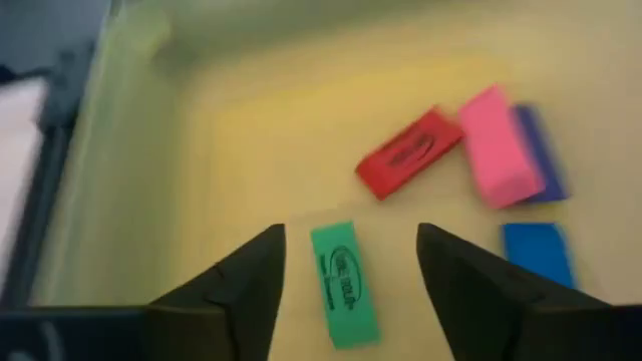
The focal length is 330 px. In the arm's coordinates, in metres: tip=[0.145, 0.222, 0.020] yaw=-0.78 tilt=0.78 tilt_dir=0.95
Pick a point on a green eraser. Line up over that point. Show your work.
Green eraser: at (344, 284)
Where the gripper would land: (359, 256)
Error right in the image ≈ -0.006 m
Error up in the image ≈ -0.011 m
Image right, in the arm's axes = (cos(yaw), sin(yaw)) = (cos(-0.78), sin(-0.78)) = (0.711, -0.703)
Image up, in the arm's axes = (-sin(yaw), cos(yaw)) = (0.703, 0.711)
Move = error right × image right + error up × image up = -0.006 × (0.711, -0.703) + (-0.011) × (0.703, 0.711) = (-0.012, -0.004) m
New position = tip + move = (0.145, 0.222) + (-0.012, -0.004) = (0.133, 0.218) m
Distance to move = √((-0.012)² + (-0.004)²) = 0.013 m
Lined up before the move (within 0.02 m)? 0.013 < 0.02, so yes
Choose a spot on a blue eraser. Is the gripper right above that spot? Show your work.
Blue eraser: at (538, 254)
Where the gripper would land: (359, 256)
Error right in the image ≈ 0.069 m
Error up in the image ≈ -0.002 m
Image right, in the arm's axes = (cos(yaw), sin(yaw)) = (cos(-0.78), sin(-0.78)) = (0.711, -0.703)
Image up, in the arm's axes = (-sin(yaw), cos(yaw)) = (0.703, 0.711)
Move = error right × image right + error up × image up = 0.069 × (0.711, -0.703) + (-0.002) × (0.703, 0.711) = (0.048, -0.050) m
New position = tip + move = (0.145, 0.222) + (0.048, -0.050) = (0.193, 0.172) m
Distance to move = √(0.048² + (-0.050)²) = 0.069 m
Lined up (within 0.02 m)? 0.069 ≥ 0.02, so no
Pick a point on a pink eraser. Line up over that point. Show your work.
Pink eraser: at (494, 147)
Where the gripper would land: (359, 256)
Error right in the image ≈ 0.060 m
Error up in the image ≈ 0.043 m
Image right, in the arm's axes = (cos(yaw), sin(yaw)) = (cos(-0.78), sin(-0.78)) = (0.711, -0.703)
Image up, in the arm's axes = (-sin(yaw), cos(yaw)) = (0.703, 0.711)
Move = error right × image right + error up × image up = 0.060 × (0.711, -0.703) + 0.043 × (0.703, 0.711) = (0.073, -0.012) m
New position = tip + move = (0.145, 0.222) + (0.073, -0.012) = (0.218, 0.210) m
Distance to move = √(0.073² + (-0.012)²) = 0.074 m
Lined up before the move (within 0.02 m)? 0.074 ≥ 0.02, so no
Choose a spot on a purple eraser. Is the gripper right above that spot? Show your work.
Purple eraser: at (539, 151)
Where the gripper would land: (359, 256)
Error right in the image ≈ 0.079 m
Error up in the image ≈ 0.041 m
Image right, in the arm's axes = (cos(yaw), sin(yaw)) = (cos(-0.78), sin(-0.78)) = (0.711, -0.703)
Image up, in the arm's axes = (-sin(yaw), cos(yaw)) = (0.703, 0.711)
Move = error right × image right + error up × image up = 0.079 × (0.711, -0.703) + 0.041 × (0.703, 0.711) = (0.085, -0.026) m
New position = tip + move = (0.145, 0.222) + (0.085, -0.026) = (0.230, 0.196) m
Distance to move = √(0.085² + (-0.026)²) = 0.089 m
Lined up (within 0.02 m)? 0.089 ≥ 0.02, so no
